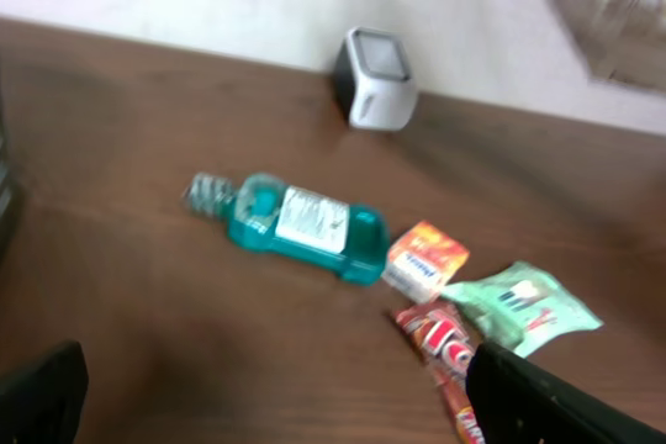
What's the straight-line gap from fingertip to the snack bag @ (426, 258)?
[A] 10.6 cm [B] 17.4 cm [C] 28.6 cm
Answer:
C
Say whether the bottle is less than 40 cm from the pincer tips.
[A] Yes [B] No
Answer:
A
